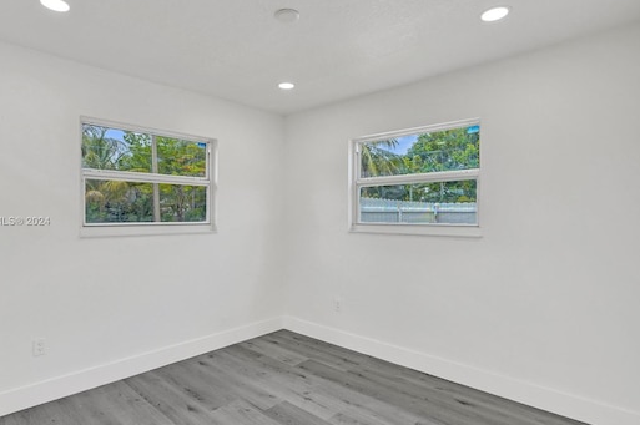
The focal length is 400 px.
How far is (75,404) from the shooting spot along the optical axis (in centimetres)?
265

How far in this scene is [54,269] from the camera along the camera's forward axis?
2736mm

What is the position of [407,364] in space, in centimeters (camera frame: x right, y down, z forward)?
(75, 133, 352)

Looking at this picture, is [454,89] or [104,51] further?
[454,89]

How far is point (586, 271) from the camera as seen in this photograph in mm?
2691

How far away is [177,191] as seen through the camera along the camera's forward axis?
3646mm

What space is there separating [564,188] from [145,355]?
3409mm

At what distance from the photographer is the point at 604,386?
2.63m

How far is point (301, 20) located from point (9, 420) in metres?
3.11

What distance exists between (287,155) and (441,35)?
2284 millimetres

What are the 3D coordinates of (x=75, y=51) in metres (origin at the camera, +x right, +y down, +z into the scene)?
(-1.72, -1.13, 2.70)

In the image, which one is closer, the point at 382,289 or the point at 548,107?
the point at 548,107

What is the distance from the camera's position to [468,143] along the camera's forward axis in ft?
10.8

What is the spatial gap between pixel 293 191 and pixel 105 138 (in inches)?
78.9

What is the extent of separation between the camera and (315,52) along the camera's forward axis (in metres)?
2.86

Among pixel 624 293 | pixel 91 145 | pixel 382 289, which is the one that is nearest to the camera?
pixel 624 293

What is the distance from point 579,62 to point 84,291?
12.4 ft

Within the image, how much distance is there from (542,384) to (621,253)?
1023 mm

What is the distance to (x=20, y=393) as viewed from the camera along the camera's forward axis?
254 cm

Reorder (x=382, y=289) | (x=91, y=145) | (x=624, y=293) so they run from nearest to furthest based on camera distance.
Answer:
(x=624, y=293) → (x=91, y=145) → (x=382, y=289)

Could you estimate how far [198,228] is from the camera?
3751 mm

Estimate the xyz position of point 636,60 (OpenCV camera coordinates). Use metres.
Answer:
(1.86, -0.90, 2.54)
